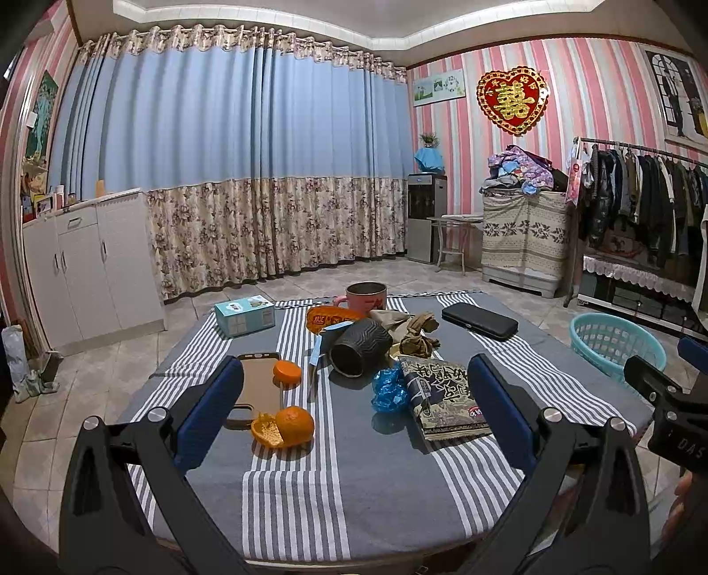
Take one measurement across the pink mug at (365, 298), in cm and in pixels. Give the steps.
Physical span ≈ 9.3 cm
Endpoints: (336, 298), (386, 298)
Span in pixels = 386 - 336 = 50 px
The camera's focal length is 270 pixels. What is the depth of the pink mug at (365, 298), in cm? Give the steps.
Depth = focal length * physical span / span in pixels = 270 * 9.3 / 50 = 50.2 cm
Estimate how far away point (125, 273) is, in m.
1.262
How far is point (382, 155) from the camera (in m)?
2.915
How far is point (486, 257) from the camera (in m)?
2.276
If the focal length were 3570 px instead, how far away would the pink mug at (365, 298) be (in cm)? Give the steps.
Depth = focal length * physical span / span in pixels = 3570 * 9.3 / 50 = 664.0 cm
